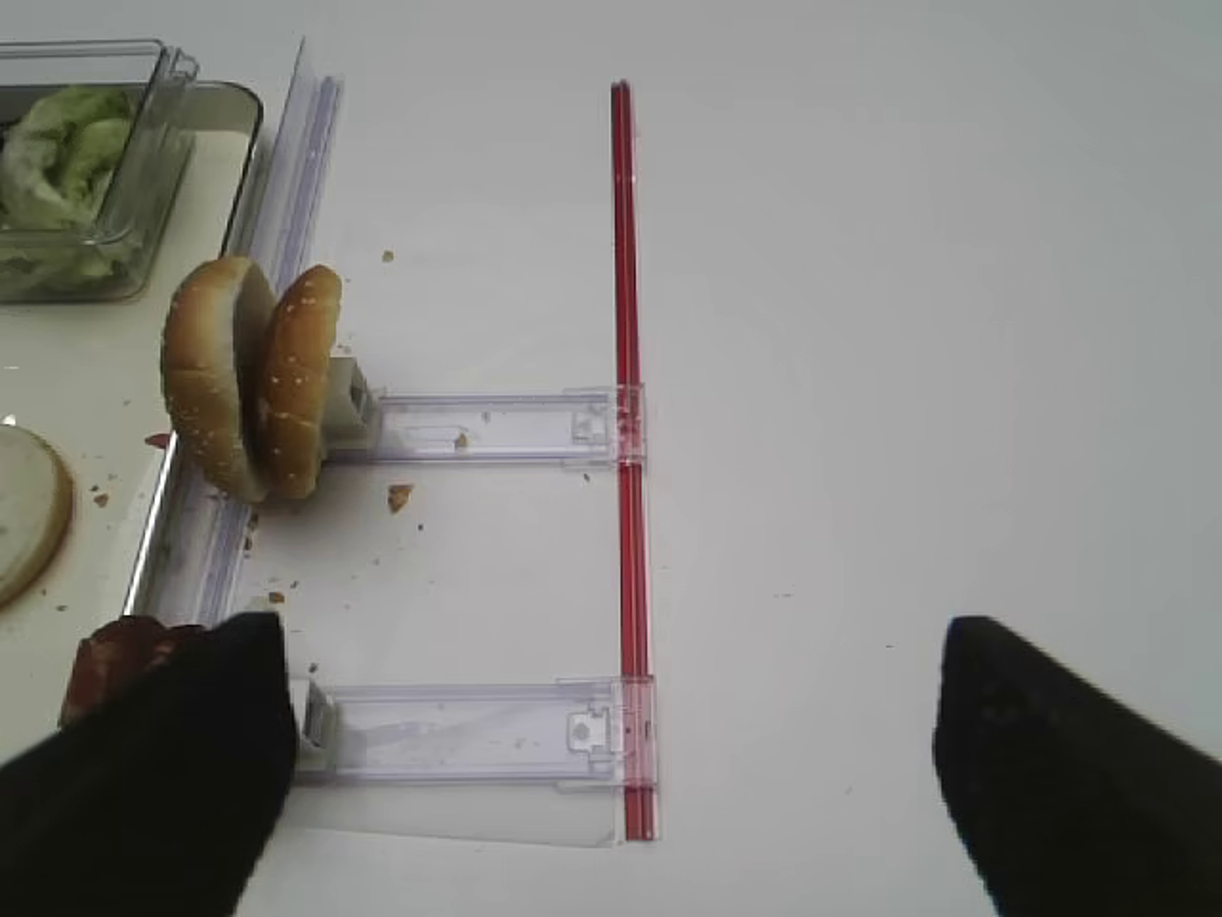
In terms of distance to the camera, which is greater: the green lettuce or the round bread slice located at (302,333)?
That would be the green lettuce.
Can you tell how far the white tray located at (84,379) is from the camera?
I'd estimate 42 cm.
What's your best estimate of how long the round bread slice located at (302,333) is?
It's 8 cm long.
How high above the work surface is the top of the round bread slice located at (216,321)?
Its top is 10 cm up.
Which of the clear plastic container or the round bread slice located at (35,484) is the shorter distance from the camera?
The round bread slice.
